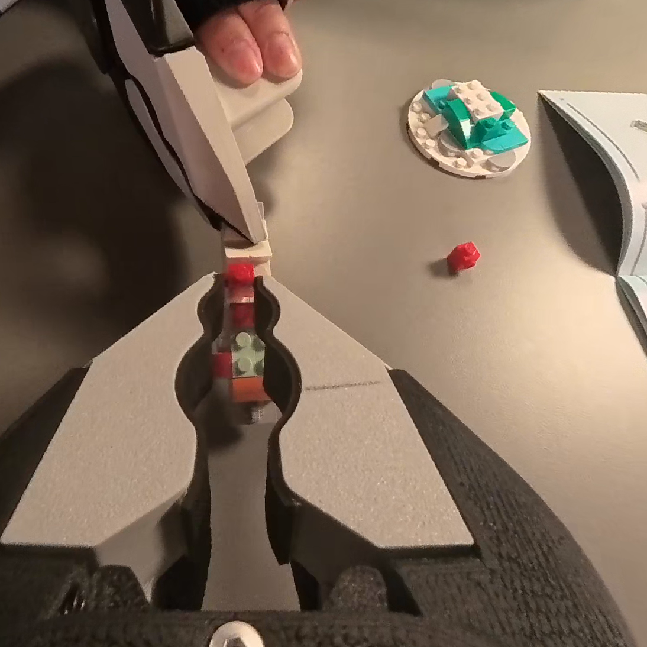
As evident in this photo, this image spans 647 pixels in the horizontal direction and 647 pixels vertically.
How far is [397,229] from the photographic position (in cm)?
23.1

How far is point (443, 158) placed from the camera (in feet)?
0.825

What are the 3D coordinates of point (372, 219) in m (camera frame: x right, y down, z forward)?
(0.020, -0.048, 0.231)

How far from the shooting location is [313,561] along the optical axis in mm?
73

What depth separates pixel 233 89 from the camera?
164 millimetres

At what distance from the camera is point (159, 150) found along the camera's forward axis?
7.66 inches

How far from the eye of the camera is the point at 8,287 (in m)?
0.175

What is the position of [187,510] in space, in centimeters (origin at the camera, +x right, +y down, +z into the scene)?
(-2.1, 2.8, 6.8)

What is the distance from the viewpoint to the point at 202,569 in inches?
6.03

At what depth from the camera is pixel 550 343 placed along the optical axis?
0.731 ft

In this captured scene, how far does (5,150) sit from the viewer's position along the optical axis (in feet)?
0.659
